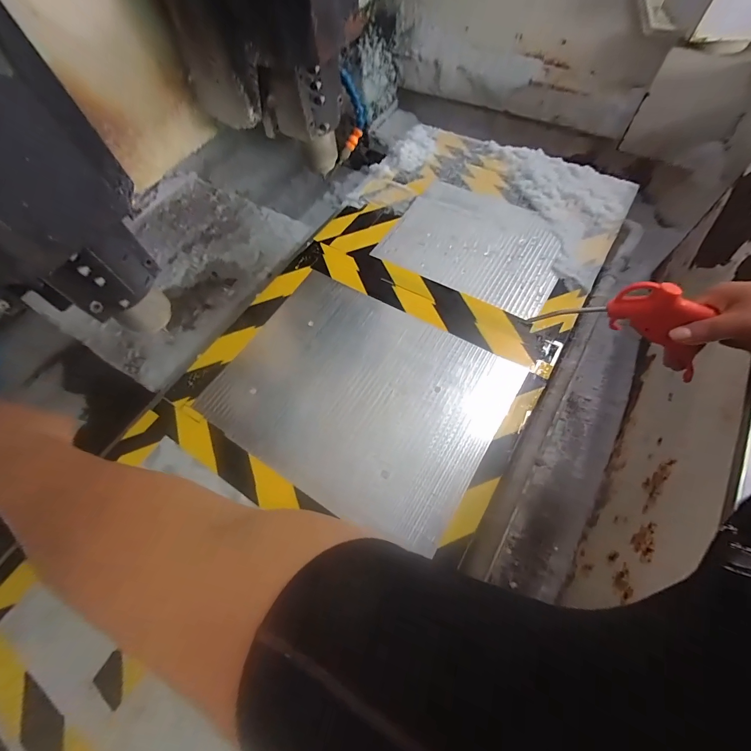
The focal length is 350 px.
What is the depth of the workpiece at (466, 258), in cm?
64.9
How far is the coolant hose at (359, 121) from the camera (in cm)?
57.2
